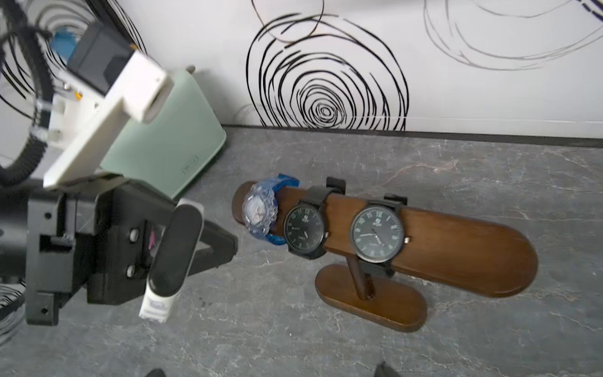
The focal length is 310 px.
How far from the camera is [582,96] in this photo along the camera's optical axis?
424 mm

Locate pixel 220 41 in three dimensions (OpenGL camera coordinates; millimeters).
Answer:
(-159, 261, -590)

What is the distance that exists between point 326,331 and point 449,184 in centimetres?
25.0

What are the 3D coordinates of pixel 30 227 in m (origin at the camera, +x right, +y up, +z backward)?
(-0.126, -0.017, -0.129)

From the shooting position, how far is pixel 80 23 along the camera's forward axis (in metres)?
0.603

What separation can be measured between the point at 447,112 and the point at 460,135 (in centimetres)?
4.0

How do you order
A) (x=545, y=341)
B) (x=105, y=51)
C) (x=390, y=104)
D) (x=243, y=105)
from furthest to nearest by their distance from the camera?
1. (x=243, y=105)
2. (x=390, y=104)
3. (x=545, y=341)
4. (x=105, y=51)

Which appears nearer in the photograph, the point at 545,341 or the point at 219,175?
the point at 545,341

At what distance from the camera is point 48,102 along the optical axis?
160mm

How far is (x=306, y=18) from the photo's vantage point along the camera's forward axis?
0.493 m

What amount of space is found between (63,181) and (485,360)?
0.372 m

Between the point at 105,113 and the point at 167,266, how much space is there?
8.5 centimetres

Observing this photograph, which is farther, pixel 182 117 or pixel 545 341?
pixel 182 117

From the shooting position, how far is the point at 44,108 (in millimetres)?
160

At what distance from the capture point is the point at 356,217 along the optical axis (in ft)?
0.795

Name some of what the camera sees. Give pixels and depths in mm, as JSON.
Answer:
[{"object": "stand", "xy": [458, 243], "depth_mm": 216}, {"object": "white-strapped watch", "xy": [174, 252], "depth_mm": 150}]

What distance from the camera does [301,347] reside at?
34.9cm

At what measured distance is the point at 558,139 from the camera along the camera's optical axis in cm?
45.4
